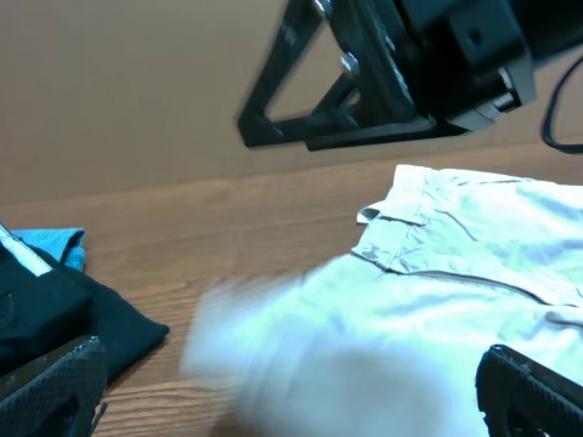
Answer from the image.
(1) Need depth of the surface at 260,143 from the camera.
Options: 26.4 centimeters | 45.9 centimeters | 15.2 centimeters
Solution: 15.2 centimeters
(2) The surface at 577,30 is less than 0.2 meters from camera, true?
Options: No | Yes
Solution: Yes
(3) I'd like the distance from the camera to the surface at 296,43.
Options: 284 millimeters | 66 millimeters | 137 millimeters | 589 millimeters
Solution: 137 millimeters
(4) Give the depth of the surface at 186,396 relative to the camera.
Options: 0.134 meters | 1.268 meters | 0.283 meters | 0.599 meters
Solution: 0.283 meters
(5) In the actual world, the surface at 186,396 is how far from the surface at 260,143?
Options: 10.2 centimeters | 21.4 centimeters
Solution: 21.4 centimeters
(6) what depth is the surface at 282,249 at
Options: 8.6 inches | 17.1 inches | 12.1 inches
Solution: 17.1 inches
